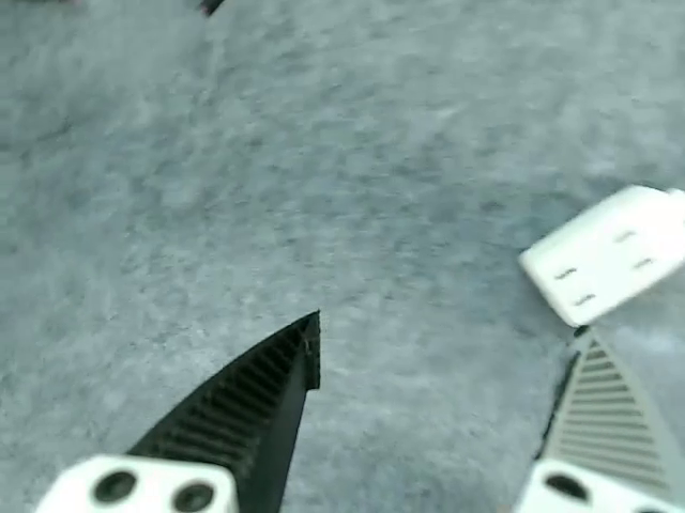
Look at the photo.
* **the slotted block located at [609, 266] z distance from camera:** 16cm
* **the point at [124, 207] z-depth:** 20cm
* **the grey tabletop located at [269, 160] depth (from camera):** 19cm
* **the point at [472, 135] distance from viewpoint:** 18cm
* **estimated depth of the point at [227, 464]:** 8cm
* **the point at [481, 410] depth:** 20cm
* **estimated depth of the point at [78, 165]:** 20cm
